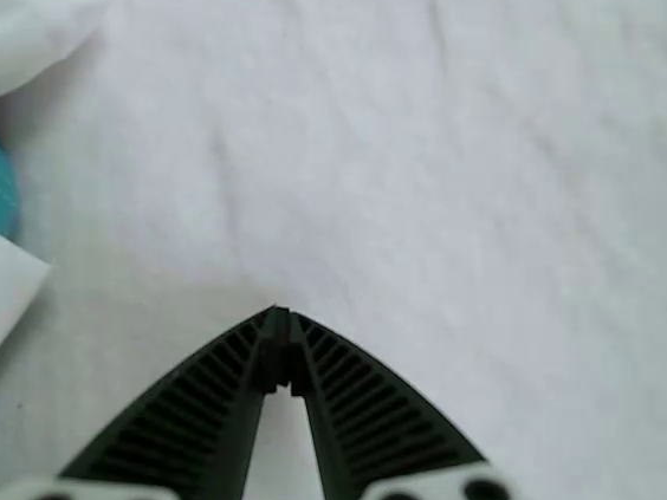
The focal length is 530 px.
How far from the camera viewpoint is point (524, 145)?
0.435 ft

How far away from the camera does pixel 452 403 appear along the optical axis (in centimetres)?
13.3

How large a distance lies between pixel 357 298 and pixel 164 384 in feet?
0.18

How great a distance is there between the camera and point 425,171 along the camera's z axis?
0.13 meters

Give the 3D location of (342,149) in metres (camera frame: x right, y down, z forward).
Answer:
(0.002, -0.026, 0.136)

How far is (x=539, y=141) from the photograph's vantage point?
0.434ft

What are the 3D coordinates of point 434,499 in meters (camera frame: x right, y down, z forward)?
(0.014, 0.035, 0.075)

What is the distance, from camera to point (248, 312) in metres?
0.14

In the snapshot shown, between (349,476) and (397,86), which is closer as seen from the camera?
(349,476)

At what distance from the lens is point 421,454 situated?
0.282ft

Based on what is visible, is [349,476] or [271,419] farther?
[271,419]

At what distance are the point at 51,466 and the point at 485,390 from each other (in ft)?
0.38

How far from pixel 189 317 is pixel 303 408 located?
38 millimetres

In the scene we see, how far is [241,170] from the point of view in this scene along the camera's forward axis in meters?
0.14

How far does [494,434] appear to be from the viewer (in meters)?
0.13

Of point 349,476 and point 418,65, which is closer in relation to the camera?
point 349,476

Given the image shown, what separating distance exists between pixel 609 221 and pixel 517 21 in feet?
0.18

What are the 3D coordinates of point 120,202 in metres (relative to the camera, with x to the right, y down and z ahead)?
(-0.057, -0.013, 0.141)

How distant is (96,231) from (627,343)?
0.14 meters

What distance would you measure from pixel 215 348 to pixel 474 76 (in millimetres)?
90

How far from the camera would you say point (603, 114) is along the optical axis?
131 mm
